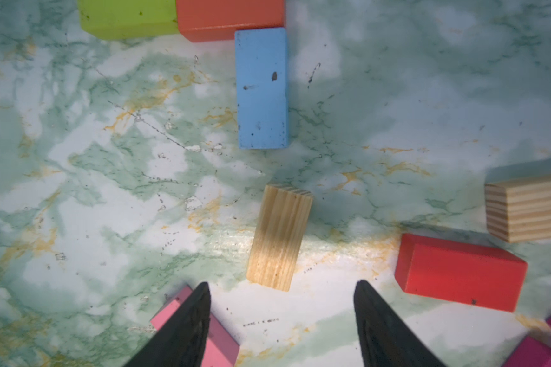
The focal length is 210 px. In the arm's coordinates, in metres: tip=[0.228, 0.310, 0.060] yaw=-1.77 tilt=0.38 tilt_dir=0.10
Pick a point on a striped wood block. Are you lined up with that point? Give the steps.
Striped wood block: at (527, 211)
Going straight down, the gripper lands at: (284, 254)
Gap right in the picture: about 0.131 m
Gap up in the picture: about 0.029 m
Picture right, in the arm's axes = (cos(yaw), sin(yaw)) = (cos(-1.77), sin(-1.77)) = (-0.198, -0.980)
Picture up, in the arm's axes = (-sin(yaw), cos(yaw)) = (0.980, -0.198)
Move = gap right * picture right + gap up * picture up = 0.131 * (-0.198, -0.980) + 0.029 * (0.980, -0.198) = (0.002, -0.134) m
New position = tip + move = (0.228, 0.310) + (0.002, -0.134) = (0.230, 0.176) m
Length of the move = sqrt(0.002^2 + (-0.134)^2) = 0.134 m
Lined up (within 0.02 m)? 0.134 >= 0.02, so no
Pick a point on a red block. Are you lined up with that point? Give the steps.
Red block: at (460, 271)
Going straight down, the gripper lands at: (284, 254)
Gap right in the picture: about 0.100 m
Gap up in the picture: about -0.004 m
Picture right, in the arm's axes = (cos(yaw), sin(yaw)) = (cos(-1.77), sin(-1.77)) = (-0.198, -0.980)
Picture up, in the arm's axes = (-sin(yaw), cos(yaw)) = (0.980, -0.198)
Move = gap right * picture right + gap up * picture up = 0.100 * (-0.198, -0.980) + (-0.004) * (0.980, -0.198) = (-0.024, -0.097) m
New position = tip + move = (0.228, 0.310) + (-0.024, -0.097) = (0.204, 0.213) m
Length of the move = sqrt((-0.024)^2 + (-0.097)^2) = 0.100 m
Lined up (within 0.02 m)? 0.100 >= 0.02, so no
